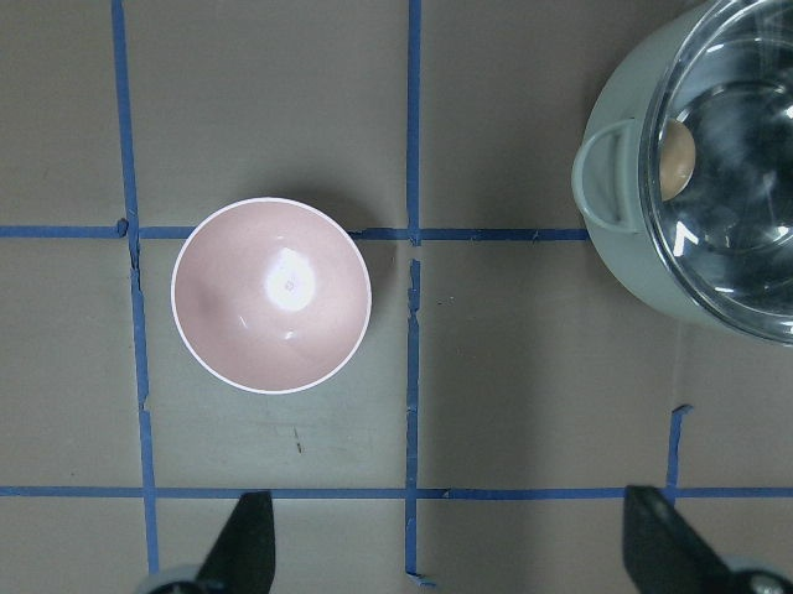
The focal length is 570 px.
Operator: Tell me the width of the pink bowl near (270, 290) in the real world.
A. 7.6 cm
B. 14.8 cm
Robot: B
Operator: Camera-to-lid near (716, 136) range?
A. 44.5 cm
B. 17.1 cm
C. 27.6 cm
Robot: A
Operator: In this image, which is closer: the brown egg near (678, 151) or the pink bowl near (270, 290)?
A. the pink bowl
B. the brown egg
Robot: B
